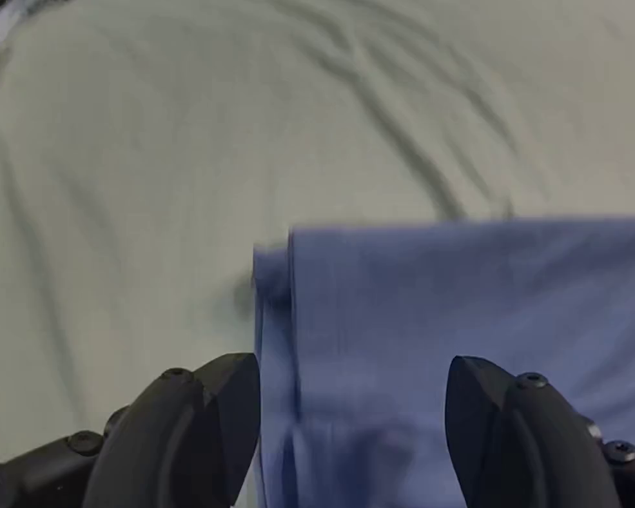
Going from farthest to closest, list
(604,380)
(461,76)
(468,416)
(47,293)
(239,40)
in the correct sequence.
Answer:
(239,40), (461,76), (47,293), (604,380), (468,416)

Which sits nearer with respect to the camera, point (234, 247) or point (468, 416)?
point (468, 416)

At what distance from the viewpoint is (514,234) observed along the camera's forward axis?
0.530ft

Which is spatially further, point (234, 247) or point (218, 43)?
point (218, 43)

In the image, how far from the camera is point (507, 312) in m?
0.16

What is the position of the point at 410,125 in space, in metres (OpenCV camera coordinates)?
(0.061, -0.084, 0.225)

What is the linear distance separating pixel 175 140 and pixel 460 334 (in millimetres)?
209

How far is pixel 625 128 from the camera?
225 millimetres

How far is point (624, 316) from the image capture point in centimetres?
15.4

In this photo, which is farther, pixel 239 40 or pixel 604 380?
pixel 239 40

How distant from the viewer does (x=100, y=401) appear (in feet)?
0.50

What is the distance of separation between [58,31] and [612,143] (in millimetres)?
632

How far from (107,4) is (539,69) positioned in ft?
1.76

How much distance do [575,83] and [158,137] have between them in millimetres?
355

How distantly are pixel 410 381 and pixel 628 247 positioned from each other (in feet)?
0.48

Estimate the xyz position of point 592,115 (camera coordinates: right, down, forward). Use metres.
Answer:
(0.229, -0.111, 0.231)

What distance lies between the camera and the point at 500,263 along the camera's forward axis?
0.527ft

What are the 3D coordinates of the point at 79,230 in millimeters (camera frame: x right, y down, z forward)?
(-148, -10, 198)

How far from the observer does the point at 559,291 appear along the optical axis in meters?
0.16

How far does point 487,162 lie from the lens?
8.22 inches

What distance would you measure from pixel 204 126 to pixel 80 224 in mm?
105

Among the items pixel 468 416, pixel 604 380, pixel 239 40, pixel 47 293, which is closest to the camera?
pixel 468 416

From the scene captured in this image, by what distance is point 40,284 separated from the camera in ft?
0.60
